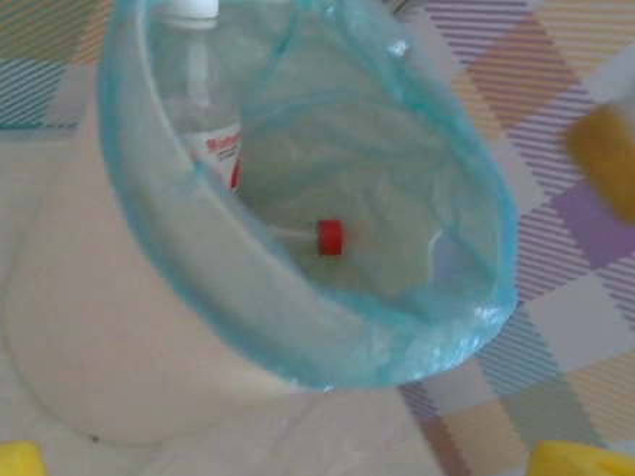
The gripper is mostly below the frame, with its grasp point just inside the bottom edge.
[request] In order to align with the white-capped bottle @ (206, 97), should the arm translate left or right?
[reply] Left
[request] What vertical offset, in the gripper frame, lies between the white-capped bottle @ (206, 97) and the gripper's approach axis?
[reply] Up by 0.8 centimetres
[request] Along the tool's pointing axis, how far past the tip is the white-capped bottle @ (206, 97)?
[reply] 28.4 centimetres
[request] The red-capped bottle @ (311, 238) sits on which side of the fingers, left or right?
[reply] Right
[request] Depth of the red-capped bottle @ (311, 238) from the viewer?
[reply] 46.3 centimetres
